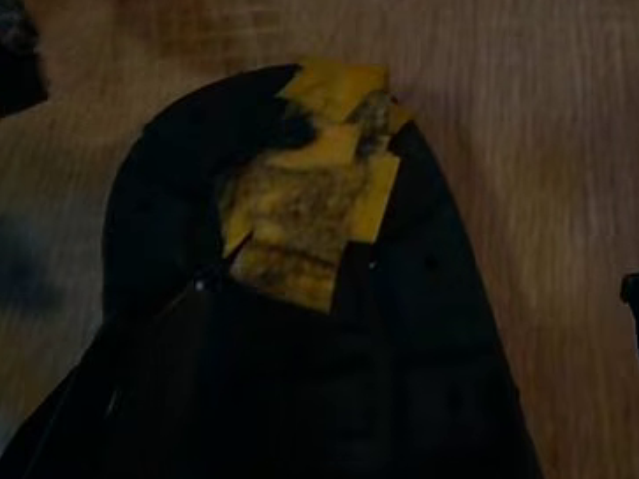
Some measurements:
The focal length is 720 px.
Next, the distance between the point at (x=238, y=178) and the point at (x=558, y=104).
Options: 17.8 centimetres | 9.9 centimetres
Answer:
9.9 centimetres
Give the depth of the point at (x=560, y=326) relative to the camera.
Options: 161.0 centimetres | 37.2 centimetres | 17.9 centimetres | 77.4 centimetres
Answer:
17.9 centimetres
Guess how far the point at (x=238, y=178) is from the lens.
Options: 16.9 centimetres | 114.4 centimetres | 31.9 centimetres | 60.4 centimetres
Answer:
16.9 centimetres
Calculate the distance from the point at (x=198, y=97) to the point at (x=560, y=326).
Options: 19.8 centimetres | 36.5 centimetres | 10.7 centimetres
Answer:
10.7 centimetres
